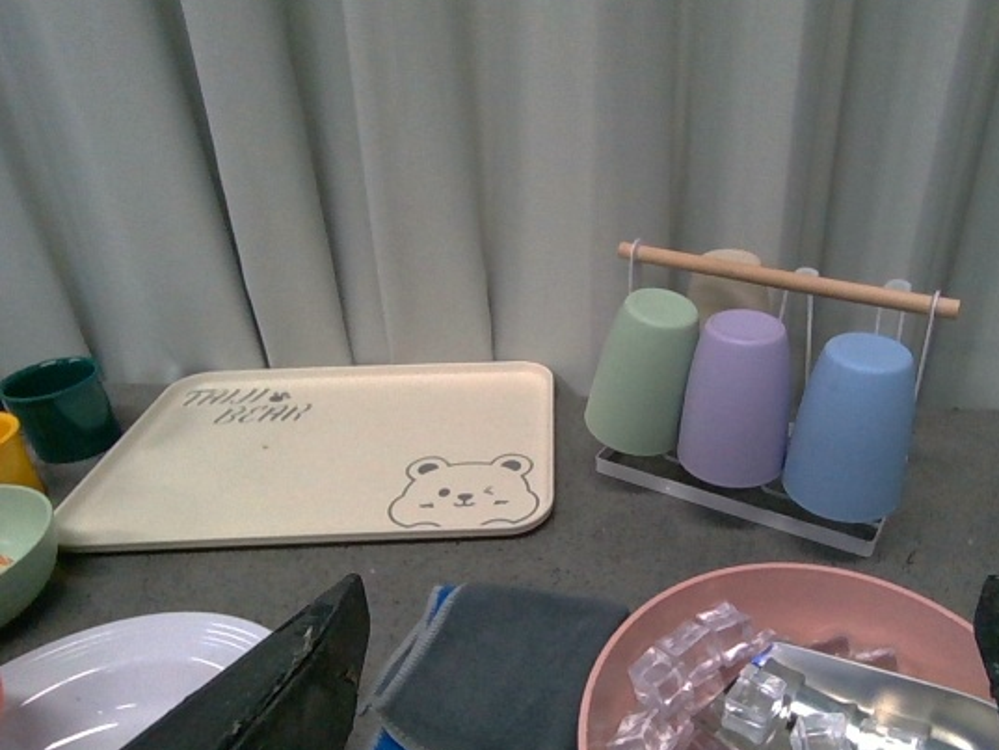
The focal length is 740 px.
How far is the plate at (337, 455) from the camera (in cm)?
62.7
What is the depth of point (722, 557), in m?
0.538
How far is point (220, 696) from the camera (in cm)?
7.4
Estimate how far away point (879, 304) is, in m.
0.509
